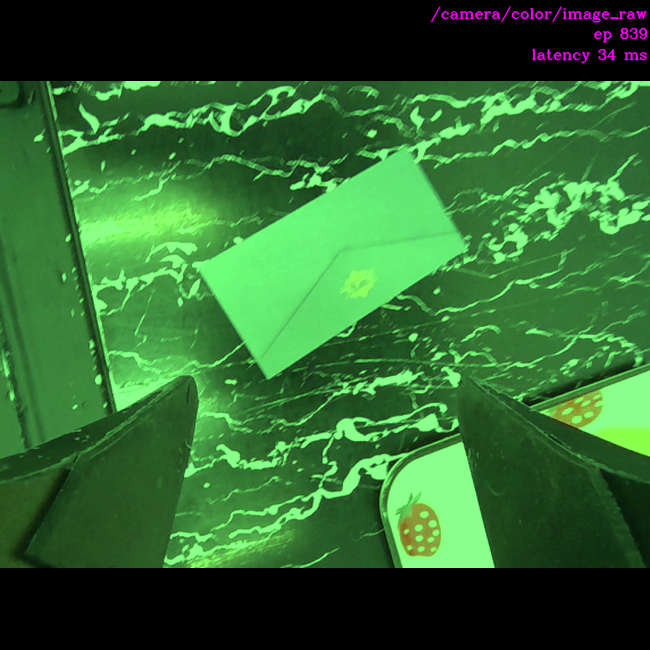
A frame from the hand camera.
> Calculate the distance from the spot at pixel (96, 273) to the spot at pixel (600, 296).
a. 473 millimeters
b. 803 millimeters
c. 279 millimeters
a. 473 millimeters
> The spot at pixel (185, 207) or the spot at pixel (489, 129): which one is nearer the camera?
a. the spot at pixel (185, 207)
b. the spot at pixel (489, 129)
a. the spot at pixel (185, 207)
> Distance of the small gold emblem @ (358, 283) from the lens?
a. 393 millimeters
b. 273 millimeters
a. 393 millimeters
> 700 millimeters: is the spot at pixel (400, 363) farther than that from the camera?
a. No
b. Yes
a. No
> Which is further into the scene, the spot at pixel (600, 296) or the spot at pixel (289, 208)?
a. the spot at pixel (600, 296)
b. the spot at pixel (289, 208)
a. the spot at pixel (600, 296)
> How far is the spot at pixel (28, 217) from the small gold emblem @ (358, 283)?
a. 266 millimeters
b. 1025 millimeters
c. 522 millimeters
a. 266 millimeters
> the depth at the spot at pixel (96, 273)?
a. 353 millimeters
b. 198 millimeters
a. 353 millimeters
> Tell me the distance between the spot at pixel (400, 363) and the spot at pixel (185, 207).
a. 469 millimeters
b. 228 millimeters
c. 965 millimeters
b. 228 millimeters
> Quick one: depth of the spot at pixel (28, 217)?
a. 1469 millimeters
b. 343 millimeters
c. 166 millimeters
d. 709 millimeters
b. 343 millimeters
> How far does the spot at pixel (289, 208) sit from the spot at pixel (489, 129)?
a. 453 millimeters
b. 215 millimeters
b. 215 millimeters
